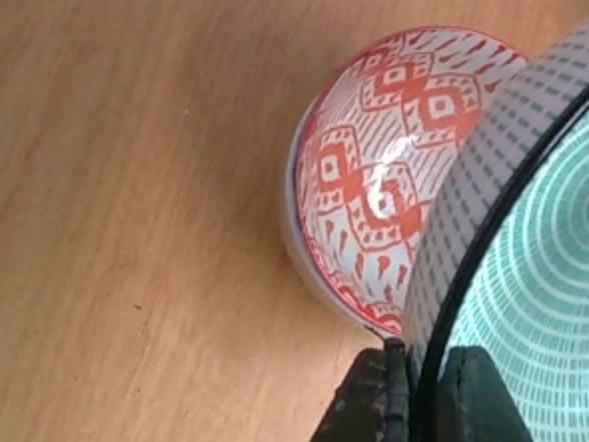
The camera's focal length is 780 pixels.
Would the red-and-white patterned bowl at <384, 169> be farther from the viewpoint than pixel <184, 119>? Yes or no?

no

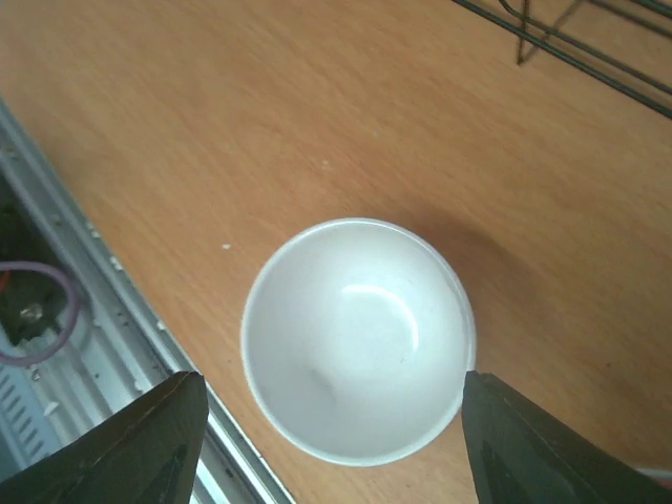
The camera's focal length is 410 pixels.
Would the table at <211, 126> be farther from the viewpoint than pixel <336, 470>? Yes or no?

yes

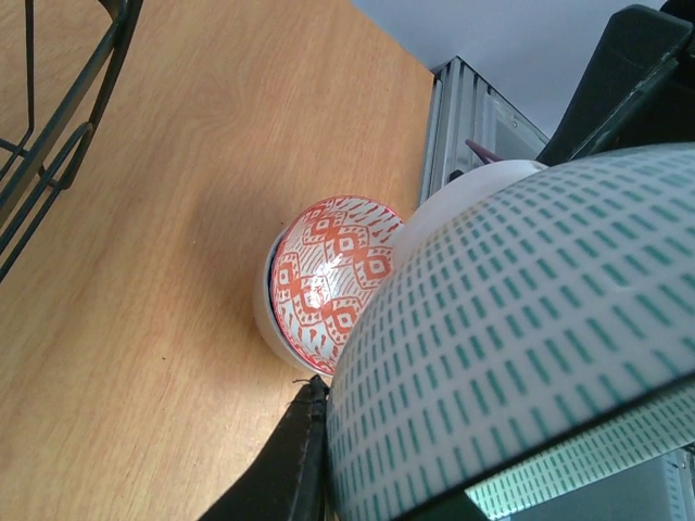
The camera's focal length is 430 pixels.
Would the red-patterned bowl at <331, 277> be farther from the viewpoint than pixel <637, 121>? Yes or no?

yes

